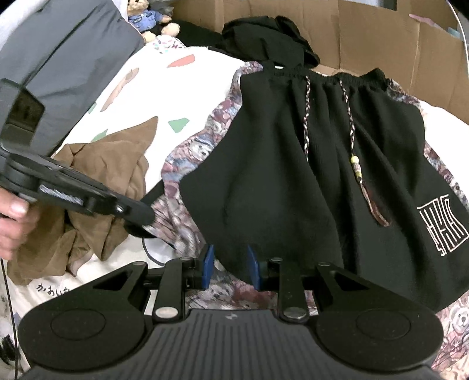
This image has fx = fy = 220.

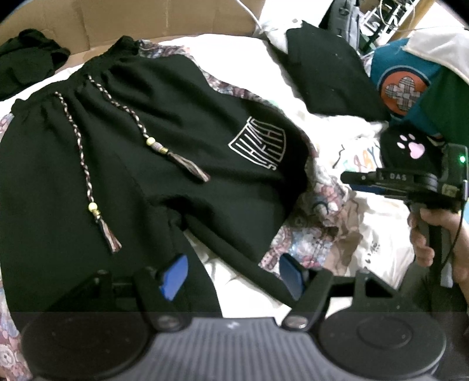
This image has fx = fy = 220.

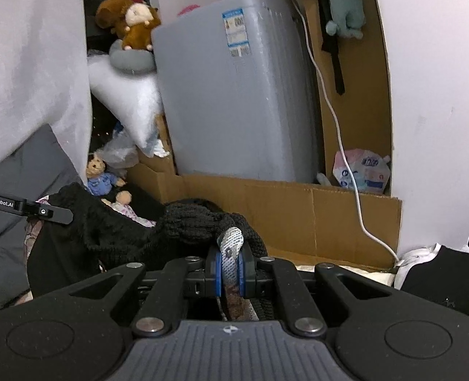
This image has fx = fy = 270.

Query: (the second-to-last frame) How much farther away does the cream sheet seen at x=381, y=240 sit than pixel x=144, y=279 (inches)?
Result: 9.1
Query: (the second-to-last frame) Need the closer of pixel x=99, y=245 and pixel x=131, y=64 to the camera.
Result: pixel x=99, y=245
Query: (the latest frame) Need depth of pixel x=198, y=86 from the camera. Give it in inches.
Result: 32.0
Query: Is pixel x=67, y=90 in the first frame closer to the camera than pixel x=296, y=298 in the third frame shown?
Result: Nope
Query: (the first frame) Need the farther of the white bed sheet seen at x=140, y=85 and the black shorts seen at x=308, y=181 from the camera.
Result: white bed sheet
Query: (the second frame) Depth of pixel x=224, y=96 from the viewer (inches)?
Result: 11.5
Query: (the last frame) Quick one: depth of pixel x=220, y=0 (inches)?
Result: 24.9
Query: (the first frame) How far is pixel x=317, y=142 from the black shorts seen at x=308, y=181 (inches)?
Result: 3.2
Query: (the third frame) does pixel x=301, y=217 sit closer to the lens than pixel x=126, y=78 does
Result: Yep
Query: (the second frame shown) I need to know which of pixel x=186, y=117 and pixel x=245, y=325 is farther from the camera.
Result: pixel x=186, y=117
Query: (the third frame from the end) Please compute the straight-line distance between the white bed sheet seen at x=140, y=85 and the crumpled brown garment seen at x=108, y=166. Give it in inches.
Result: 11.9
